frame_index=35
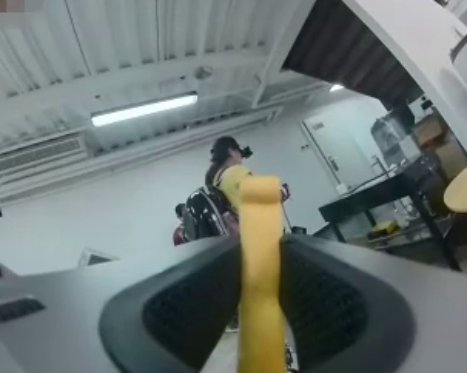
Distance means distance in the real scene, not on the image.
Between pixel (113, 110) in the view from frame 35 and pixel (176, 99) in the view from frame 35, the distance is 2.1 ft.
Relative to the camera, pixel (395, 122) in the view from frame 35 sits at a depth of 7.3 ft.
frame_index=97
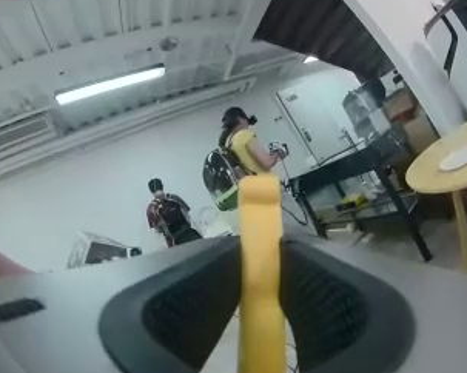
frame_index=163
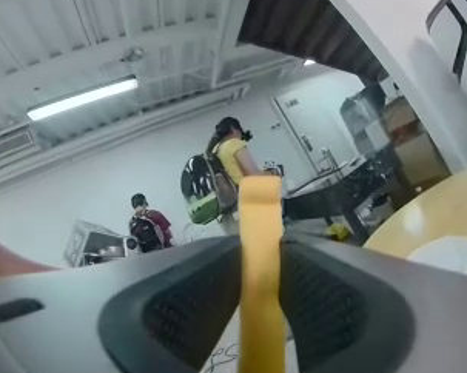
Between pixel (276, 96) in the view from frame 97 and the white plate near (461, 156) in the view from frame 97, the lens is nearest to the white plate near (461, 156) in the view from frame 97.
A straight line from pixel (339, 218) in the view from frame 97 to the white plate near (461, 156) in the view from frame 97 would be 4.4 ft long.
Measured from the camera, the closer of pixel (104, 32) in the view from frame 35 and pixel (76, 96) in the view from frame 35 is pixel (104, 32) in the view from frame 35.
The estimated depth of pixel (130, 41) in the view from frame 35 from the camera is 5.4 ft.
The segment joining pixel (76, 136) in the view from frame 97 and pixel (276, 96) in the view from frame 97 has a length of 10.5 ft.
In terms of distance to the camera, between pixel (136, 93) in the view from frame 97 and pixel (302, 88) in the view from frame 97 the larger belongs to pixel (302, 88) in the view from frame 97.
